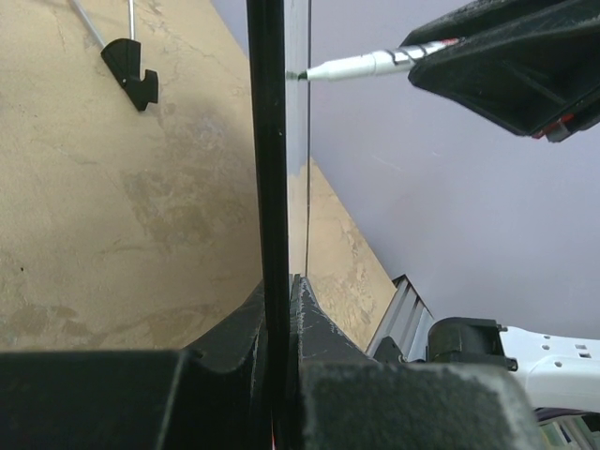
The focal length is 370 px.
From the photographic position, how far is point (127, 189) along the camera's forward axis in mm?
311

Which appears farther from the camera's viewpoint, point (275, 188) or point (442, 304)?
point (442, 304)

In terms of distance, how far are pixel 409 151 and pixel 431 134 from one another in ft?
0.145

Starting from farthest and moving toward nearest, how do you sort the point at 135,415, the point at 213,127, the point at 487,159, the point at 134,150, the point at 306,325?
the point at 487,159
the point at 213,127
the point at 134,150
the point at 306,325
the point at 135,415

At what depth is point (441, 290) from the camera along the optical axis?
65.5cm

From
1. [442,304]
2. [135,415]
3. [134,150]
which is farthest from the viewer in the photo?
[442,304]

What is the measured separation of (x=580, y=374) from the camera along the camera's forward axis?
0.312 m

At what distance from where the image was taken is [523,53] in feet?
0.501

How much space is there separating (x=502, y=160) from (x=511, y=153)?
0.016 metres

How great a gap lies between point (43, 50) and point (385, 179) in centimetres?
49.9

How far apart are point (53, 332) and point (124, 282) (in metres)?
0.057

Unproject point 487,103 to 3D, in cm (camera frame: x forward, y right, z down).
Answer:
(17.6, 8.8, -6.0)

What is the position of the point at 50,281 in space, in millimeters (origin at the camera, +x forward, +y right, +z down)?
(229, -162, 34)

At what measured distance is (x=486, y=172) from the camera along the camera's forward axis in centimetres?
57.8

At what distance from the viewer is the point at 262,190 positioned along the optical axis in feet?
0.231

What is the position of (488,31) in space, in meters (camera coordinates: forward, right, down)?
(0.149, 0.076, -0.081)

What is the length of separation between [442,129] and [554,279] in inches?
11.75

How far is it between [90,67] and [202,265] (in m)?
0.221

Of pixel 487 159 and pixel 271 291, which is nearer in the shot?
pixel 271 291

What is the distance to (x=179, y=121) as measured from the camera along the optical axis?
1.351 feet

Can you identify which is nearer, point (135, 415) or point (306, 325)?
point (135, 415)

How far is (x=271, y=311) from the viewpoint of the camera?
0.278ft

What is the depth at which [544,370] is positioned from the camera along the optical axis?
1.043ft
